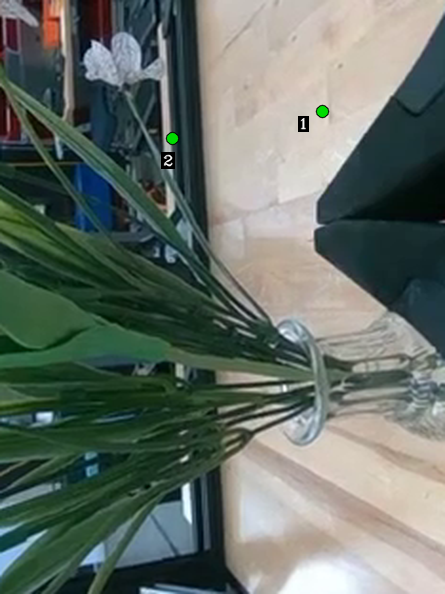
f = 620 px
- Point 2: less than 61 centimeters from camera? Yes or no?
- no
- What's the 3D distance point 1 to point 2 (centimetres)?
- 37.6 centimeters
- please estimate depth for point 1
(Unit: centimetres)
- 47.5 centimeters
